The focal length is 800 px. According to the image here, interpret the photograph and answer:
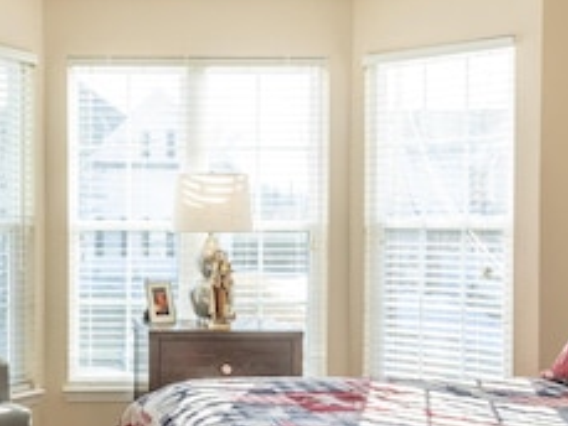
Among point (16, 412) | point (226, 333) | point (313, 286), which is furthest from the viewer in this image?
point (313, 286)

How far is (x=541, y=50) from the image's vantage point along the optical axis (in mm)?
3967

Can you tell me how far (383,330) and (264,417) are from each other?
210 centimetres

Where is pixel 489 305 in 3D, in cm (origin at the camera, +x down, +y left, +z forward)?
(46, -98, 413)

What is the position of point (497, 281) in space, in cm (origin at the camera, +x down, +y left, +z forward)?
(33, -101, 412)

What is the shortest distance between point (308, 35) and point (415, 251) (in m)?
1.27

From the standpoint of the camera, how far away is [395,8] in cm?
432

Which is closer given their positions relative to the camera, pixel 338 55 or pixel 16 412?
pixel 16 412

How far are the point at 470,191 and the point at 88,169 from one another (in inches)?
76.6

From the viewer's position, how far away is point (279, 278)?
436 cm

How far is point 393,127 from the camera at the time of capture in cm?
434

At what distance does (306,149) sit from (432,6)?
95cm

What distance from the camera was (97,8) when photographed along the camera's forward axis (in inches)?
164

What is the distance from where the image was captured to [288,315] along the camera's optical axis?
4.37 m

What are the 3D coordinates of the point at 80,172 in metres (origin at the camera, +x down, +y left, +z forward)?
(-0.22, 1.09, 4.17)

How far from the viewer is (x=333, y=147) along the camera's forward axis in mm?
4418

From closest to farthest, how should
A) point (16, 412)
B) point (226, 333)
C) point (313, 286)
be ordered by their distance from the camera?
point (16, 412)
point (226, 333)
point (313, 286)

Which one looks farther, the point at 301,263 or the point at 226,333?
the point at 301,263

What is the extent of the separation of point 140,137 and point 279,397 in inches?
81.1

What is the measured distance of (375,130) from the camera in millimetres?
4360

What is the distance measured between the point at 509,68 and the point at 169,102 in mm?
1679

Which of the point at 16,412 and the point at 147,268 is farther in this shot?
the point at 147,268

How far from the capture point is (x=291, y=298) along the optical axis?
4.37 m
